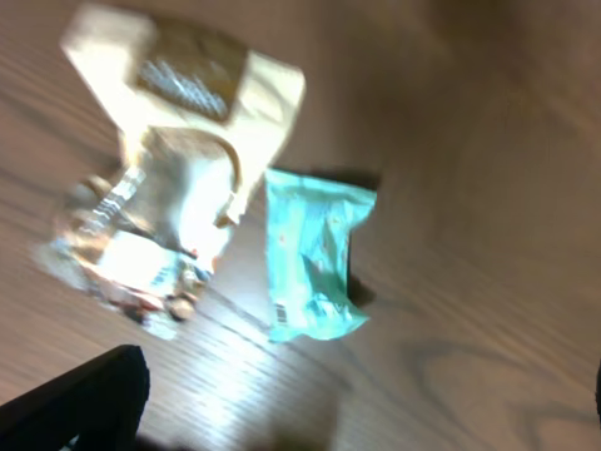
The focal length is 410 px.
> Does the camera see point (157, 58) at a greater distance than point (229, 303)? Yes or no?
No
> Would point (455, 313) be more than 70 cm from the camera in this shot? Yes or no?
No
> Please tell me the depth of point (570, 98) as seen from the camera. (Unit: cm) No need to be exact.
30 cm
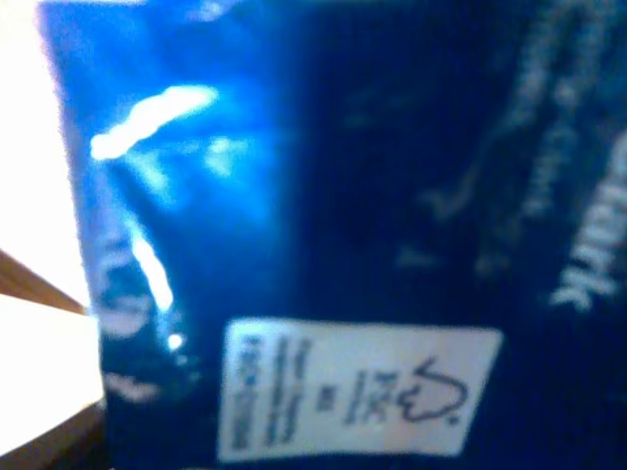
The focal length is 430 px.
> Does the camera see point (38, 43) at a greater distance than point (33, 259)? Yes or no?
No
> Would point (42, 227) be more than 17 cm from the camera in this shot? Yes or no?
No
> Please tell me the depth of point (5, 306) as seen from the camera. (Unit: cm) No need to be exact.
11 cm
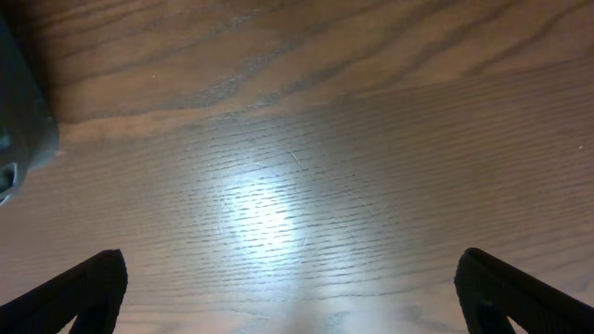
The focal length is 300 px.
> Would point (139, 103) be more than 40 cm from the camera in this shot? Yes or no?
No
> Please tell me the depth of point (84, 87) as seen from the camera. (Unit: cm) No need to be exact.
21 cm
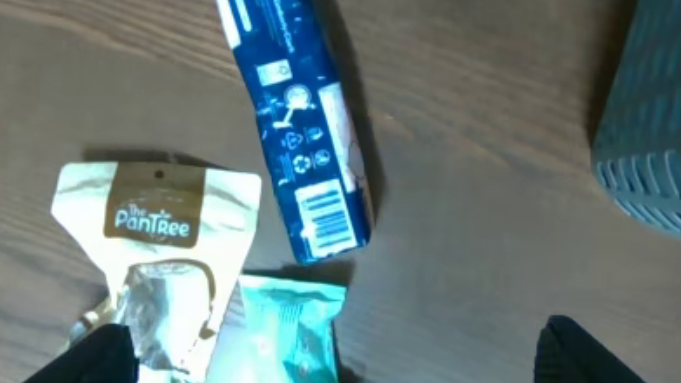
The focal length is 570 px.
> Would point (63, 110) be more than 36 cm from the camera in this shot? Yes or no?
Yes
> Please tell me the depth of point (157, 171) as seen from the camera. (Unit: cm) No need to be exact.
43 cm
